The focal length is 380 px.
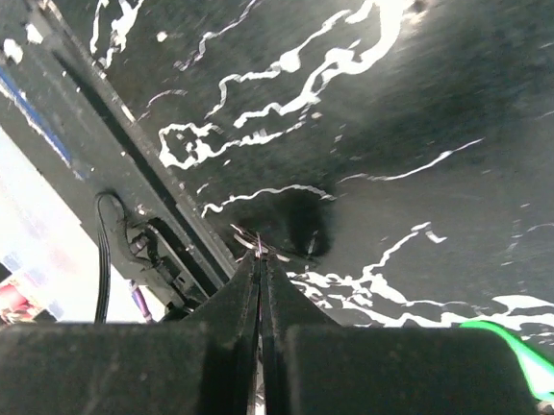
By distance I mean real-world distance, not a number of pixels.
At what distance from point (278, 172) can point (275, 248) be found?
51 mm

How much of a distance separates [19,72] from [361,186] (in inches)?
8.85

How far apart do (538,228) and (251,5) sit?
12.2 cm

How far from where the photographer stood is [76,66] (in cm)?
20.4

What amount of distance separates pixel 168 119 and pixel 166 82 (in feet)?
0.065

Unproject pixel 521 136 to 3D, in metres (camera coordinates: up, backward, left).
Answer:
(0.021, -0.112, -0.072)

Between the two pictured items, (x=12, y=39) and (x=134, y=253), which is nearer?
(x=12, y=39)

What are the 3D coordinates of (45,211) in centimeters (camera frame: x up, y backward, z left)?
(-0.4, -34.5, 21.7)

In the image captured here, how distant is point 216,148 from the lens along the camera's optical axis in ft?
0.590

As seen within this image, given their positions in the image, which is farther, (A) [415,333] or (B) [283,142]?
(B) [283,142]

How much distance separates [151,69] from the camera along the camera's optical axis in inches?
6.68

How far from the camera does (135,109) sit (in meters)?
0.192

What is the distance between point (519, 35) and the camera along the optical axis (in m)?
0.098

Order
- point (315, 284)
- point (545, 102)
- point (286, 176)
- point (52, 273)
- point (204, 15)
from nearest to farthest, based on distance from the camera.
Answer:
1. point (545, 102)
2. point (204, 15)
3. point (286, 176)
4. point (315, 284)
5. point (52, 273)

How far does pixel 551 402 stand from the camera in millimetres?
166

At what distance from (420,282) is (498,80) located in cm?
9.1

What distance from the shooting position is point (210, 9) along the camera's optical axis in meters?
0.137

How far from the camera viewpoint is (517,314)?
0.151 meters

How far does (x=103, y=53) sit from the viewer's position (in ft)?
0.587

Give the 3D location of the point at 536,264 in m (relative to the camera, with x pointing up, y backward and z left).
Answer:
(-0.020, -0.134, -0.091)

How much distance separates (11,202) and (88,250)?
0.117 m

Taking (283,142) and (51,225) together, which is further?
(51,225)

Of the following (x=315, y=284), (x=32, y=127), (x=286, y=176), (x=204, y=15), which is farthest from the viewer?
(x=32, y=127)
